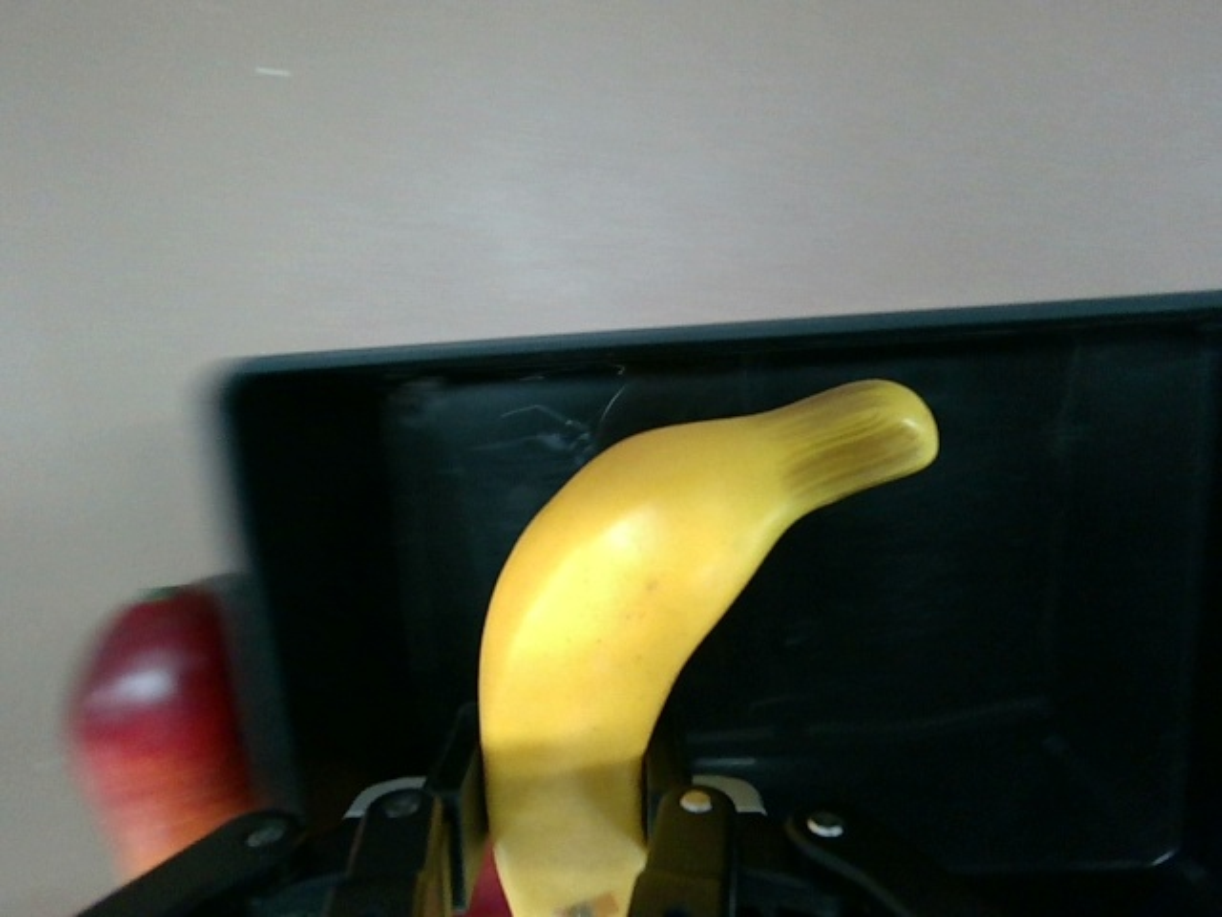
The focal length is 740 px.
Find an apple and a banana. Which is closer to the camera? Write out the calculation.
Apple: at (155, 730), depth: about 24.7 cm
Banana: at (638, 554), depth: about 12.6 cm
Compare the depths: 12.6 < 24.7
Answer: banana
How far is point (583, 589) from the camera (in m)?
0.13
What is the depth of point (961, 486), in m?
0.27
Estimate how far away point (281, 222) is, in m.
0.27
